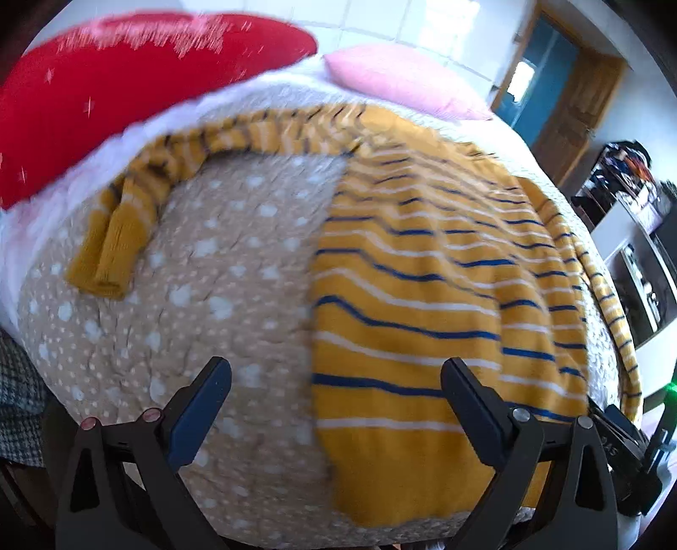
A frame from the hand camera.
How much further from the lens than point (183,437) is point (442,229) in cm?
17.0 centimetres
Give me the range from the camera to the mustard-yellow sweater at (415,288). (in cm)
16.8 centimetres
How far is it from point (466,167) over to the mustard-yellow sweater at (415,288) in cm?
29.8 centimetres
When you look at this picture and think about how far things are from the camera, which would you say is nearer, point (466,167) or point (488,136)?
Point (466,167)
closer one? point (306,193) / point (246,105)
Point (306,193)
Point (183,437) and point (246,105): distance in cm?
46.8 centimetres
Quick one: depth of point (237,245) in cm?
17.3 centimetres
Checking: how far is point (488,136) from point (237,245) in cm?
82.4 centimetres
